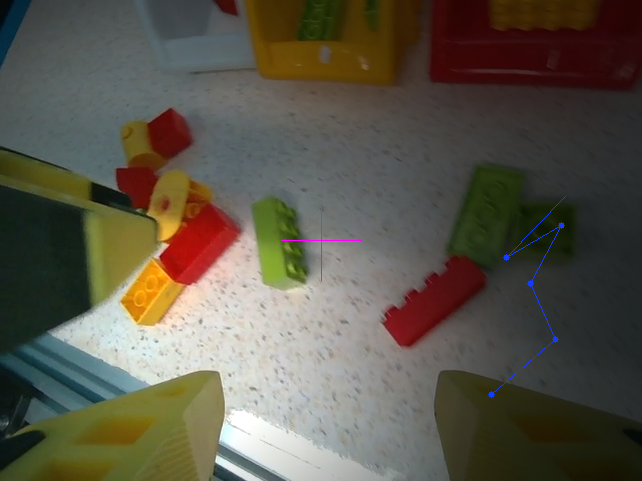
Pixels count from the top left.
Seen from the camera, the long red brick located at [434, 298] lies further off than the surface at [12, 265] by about 10.9 cm.
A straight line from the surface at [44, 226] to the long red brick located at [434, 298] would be 18.9 cm long.
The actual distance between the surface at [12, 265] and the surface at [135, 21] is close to 47.0 cm.
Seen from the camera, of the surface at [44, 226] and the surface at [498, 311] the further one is the surface at [498, 311].
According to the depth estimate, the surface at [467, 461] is 7.5 cm from the camera.
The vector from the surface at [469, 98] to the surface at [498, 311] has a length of 15.4 cm.
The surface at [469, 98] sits 28.5 cm from the camera.
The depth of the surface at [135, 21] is 47.3 cm.
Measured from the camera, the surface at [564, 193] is 24.4 cm away.
